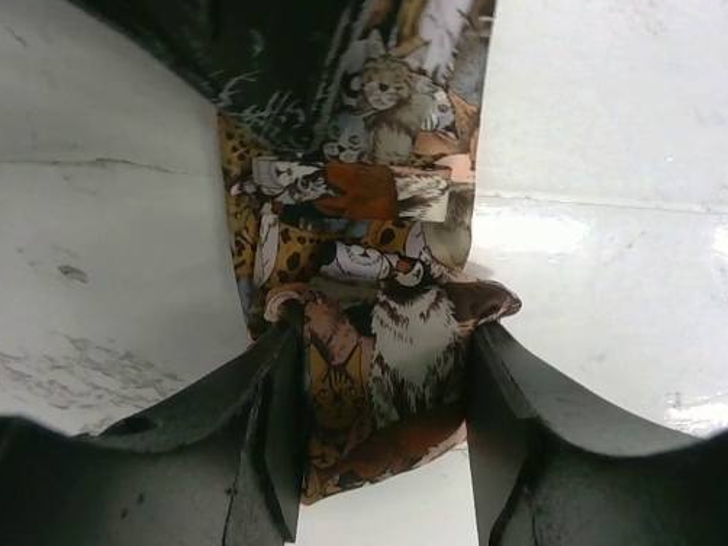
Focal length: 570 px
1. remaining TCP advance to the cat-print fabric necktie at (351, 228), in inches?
0.4in.
